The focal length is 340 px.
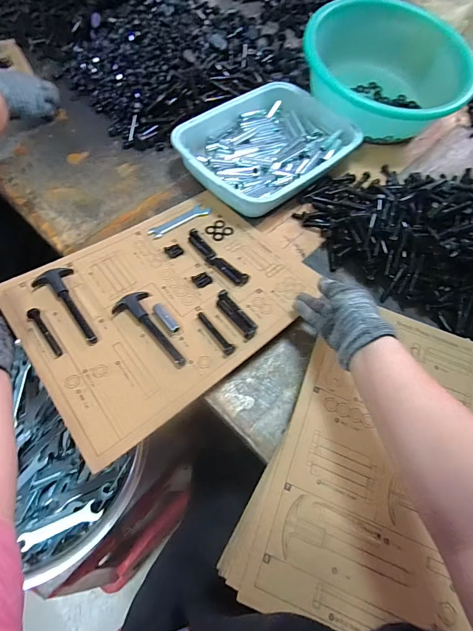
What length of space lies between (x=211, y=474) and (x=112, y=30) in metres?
0.969

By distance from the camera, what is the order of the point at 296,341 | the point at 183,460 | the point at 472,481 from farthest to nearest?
1. the point at 183,460
2. the point at 296,341
3. the point at 472,481

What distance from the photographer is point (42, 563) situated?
1.473 ft

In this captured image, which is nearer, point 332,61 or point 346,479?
point 346,479

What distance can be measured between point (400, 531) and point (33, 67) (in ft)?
3.755

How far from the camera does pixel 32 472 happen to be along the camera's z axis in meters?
0.523

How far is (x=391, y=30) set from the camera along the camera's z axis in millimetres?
728

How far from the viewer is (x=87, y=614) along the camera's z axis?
34.99 inches

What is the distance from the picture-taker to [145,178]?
62.4 centimetres

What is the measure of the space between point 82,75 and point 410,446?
0.951 meters

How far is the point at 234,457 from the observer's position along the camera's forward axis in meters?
0.588

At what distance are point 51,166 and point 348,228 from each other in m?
0.561

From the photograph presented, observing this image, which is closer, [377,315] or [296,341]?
[377,315]

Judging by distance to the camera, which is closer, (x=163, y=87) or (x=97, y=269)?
(x=97, y=269)

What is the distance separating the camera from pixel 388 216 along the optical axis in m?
0.501

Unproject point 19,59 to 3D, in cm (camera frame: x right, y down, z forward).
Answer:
(-52.0, -61.4, 80.5)

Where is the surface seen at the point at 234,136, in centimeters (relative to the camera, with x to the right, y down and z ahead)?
(-0.3, -35.8, 66.9)

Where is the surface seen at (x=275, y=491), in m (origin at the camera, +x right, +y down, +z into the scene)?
(0.042, 0.190, 0.361)

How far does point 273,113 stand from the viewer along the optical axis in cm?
70.6

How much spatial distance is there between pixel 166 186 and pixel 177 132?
95 mm

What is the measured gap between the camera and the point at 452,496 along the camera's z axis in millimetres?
244

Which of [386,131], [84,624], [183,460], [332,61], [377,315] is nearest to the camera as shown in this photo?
[377,315]

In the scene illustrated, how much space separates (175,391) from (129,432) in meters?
0.068
